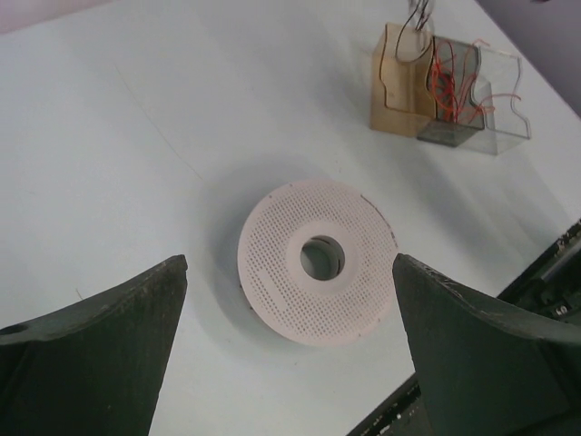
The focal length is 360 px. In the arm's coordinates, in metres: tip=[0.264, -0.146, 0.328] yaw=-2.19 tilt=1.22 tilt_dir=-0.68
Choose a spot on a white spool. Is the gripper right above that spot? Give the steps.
White spool: at (323, 215)
Where the gripper would land: (247, 316)
Error right in the image ≈ 0.083 m
Error up in the image ≈ 0.116 m
Image right, in the arm's axes = (cos(yaw), sin(yaw)) = (cos(-2.19), sin(-2.19)) = (-0.580, -0.814)
Image up, in the arm's axes = (-sin(yaw), cos(yaw)) = (0.814, -0.580)
Move = error right × image right + error up × image up = 0.083 × (-0.580, -0.814) + 0.116 × (0.814, -0.580) = (0.046, -0.135) m
Target = tip + move = (0.264, -0.146) + (0.046, -0.135) = (0.310, -0.281) m
Distance to move = √(0.046² + (-0.135)²) = 0.143 m
Lined up (within 0.02 m)? 0.143 ≥ 0.02, so no
